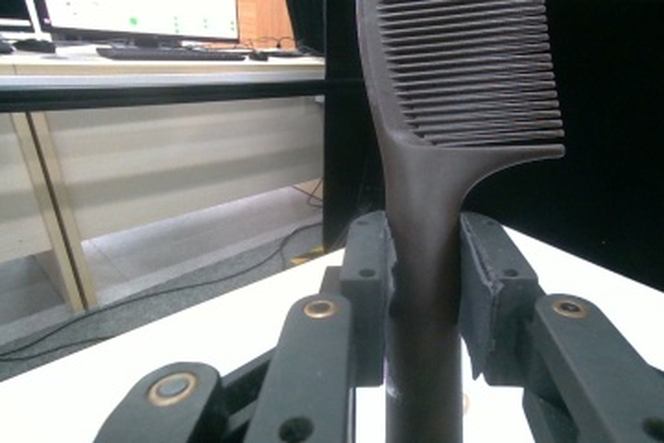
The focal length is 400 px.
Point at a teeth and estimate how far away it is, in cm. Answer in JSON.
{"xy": [465, 48], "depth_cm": 9.2}
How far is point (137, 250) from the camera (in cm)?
153.8
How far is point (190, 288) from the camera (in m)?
1.385
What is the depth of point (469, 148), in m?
0.087
